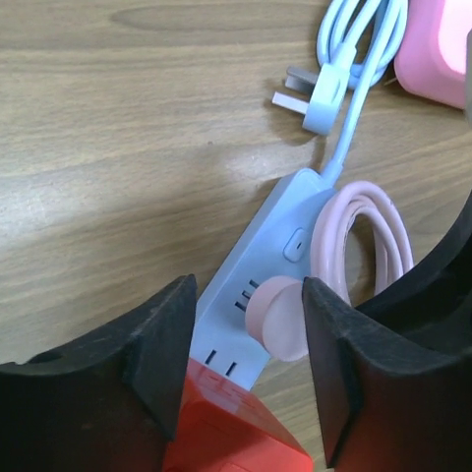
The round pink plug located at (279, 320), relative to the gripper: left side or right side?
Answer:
My answer: right.
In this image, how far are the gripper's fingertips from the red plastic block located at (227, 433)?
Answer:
About 53 mm from the red plastic block located at (227, 433).
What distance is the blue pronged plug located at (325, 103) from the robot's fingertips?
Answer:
109 mm, roughly.
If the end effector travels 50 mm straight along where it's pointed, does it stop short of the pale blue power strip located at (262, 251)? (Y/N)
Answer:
N
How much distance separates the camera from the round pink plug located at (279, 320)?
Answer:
It's roughly 169 mm from the lens.
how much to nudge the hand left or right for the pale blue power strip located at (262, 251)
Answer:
Estimate: 5 mm to the right.
